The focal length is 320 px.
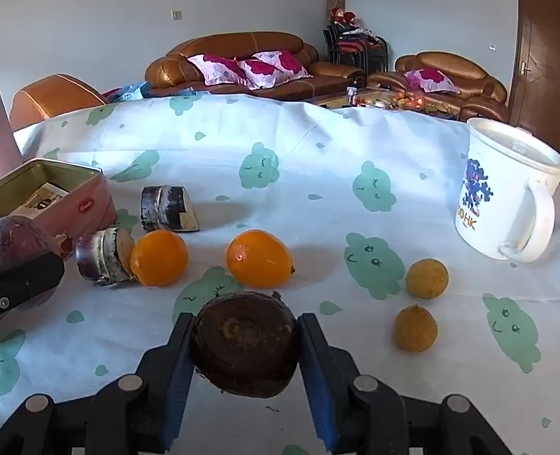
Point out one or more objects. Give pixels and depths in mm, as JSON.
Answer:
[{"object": "dark brown round fruit", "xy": [245, 342], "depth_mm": 100}, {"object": "white mug", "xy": [501, 193], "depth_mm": 202}]

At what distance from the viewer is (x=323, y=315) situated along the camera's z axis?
0.613 ft

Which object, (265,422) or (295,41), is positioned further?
(295,41)

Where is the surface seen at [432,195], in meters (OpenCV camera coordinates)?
(0.159, -0.034, 0.305)

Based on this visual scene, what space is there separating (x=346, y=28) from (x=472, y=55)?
1613 mm

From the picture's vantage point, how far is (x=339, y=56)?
11.717 ft

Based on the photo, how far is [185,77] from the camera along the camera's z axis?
226.1 centimetres

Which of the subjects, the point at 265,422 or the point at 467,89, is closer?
the point at 265,422

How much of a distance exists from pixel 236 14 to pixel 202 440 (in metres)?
3.565

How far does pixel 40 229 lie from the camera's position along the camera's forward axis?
13.0 cm

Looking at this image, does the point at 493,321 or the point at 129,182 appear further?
the point at 129,182

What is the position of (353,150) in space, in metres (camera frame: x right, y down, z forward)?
(0.080, -0.082, 0.329)

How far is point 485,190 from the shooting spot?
0.215 meters

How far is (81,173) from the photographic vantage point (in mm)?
267

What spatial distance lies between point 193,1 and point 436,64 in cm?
266.9

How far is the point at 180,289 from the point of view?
20.1 cm

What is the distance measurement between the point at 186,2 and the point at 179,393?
126.86 inches

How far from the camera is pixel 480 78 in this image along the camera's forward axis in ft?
9.073
